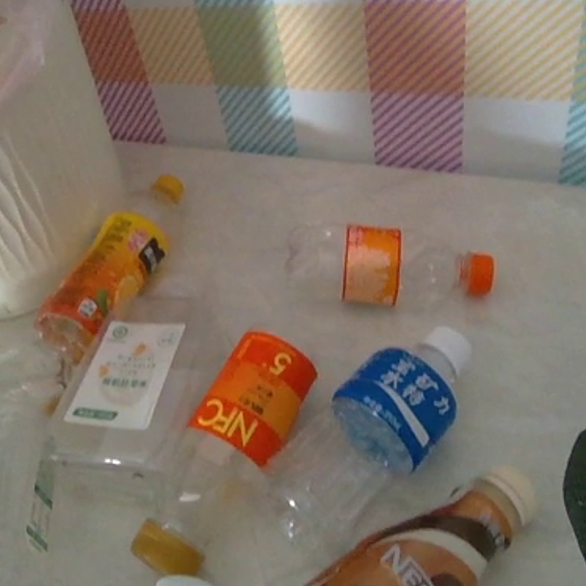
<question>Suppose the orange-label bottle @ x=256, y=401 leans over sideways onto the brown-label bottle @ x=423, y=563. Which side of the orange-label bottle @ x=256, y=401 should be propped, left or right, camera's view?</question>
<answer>right</answer>
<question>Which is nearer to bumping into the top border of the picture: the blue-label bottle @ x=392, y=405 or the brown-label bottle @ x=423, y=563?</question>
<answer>the blue-label bottle</answer>
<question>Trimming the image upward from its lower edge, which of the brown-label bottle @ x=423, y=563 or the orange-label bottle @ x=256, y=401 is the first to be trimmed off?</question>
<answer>the brown-label bottle</answer>
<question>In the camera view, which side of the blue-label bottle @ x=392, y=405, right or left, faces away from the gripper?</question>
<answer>right</answer>
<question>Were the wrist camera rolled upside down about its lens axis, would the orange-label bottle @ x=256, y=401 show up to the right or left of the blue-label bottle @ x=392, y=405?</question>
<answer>right</answer>
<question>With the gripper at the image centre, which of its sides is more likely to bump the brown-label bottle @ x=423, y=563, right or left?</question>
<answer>right</answer>
